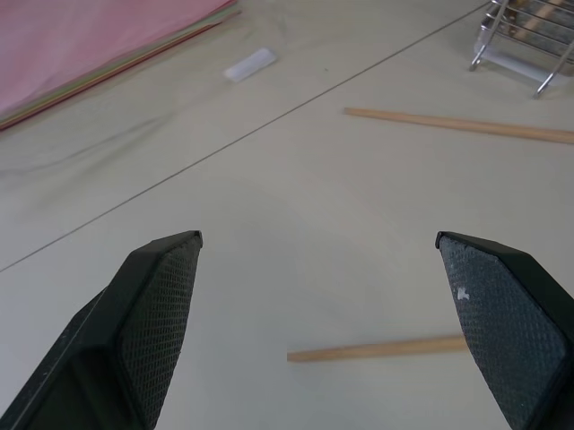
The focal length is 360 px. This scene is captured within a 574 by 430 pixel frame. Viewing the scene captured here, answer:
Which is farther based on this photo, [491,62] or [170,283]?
[491,62]

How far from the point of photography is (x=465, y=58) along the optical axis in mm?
305

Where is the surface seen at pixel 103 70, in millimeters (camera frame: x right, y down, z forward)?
(-176, -141, 338)

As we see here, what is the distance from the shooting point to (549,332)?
6.0 centimetres

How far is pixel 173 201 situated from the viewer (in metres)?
0.259

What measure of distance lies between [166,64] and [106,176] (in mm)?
138

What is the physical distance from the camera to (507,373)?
0.071 m

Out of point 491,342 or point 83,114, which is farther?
point 83,114

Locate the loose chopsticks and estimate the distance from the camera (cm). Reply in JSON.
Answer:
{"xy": [457, 124], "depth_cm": 26.6}

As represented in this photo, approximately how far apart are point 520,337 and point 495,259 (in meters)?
0.016

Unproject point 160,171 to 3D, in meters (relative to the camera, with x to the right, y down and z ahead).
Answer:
(-0.099, -0.035, 0.276)

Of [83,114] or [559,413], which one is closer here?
[559,413]

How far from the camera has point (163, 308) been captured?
0.244ft

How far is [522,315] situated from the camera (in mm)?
66

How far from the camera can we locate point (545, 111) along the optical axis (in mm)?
266

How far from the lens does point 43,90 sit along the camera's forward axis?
0.329 metres

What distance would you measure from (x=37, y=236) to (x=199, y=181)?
124 millimetres

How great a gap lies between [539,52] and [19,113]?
0.440 m
